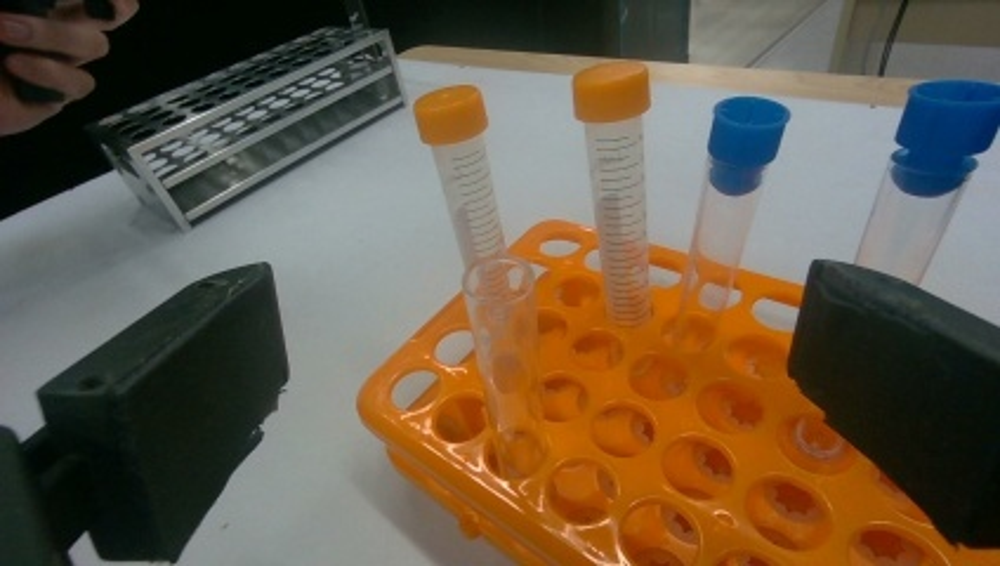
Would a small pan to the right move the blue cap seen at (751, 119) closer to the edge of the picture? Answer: no
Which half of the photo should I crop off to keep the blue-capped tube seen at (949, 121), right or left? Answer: left
